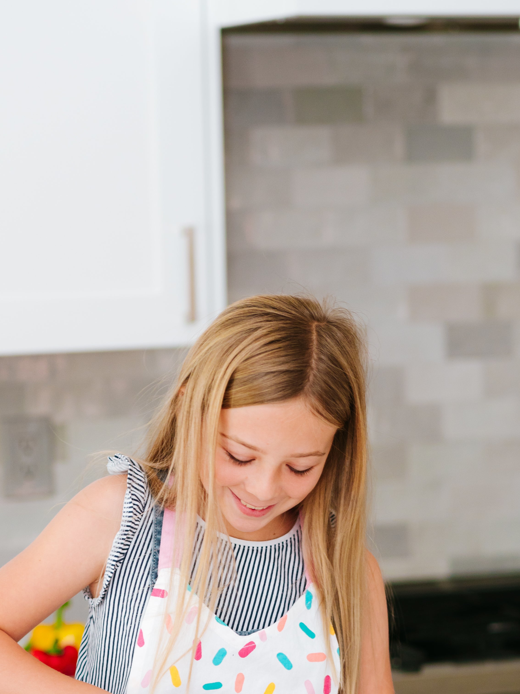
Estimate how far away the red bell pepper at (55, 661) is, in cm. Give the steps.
Endpoints: (30, 652), (77, 659)
Physical size ≈ 5.9 cm
Apparent size = √((77 − 30)² + (659 − 652)²) = 48 px
Focal length ≈ 2630 px
Depth = focal length × physical size / apparent size = 2630 × 5.9 / 48 = 323.3 cm
